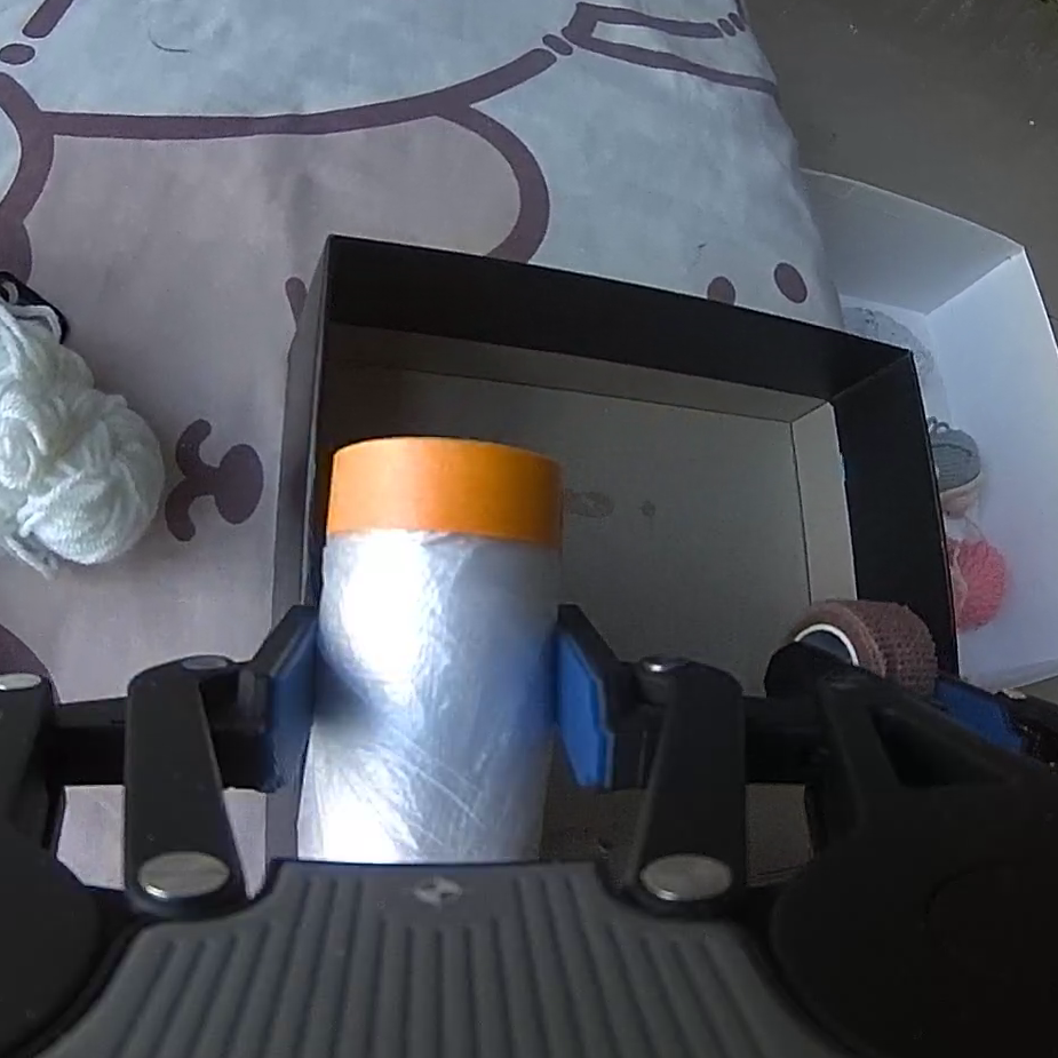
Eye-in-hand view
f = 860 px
Between the orange-capped plastic roll and the white yarn ball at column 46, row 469, which one is actually smaller?
the orange-capped plastic roll
The white yarn ball stays put; if you carried the orange-capped plastic roll there, would you move it right or left across the image?
left
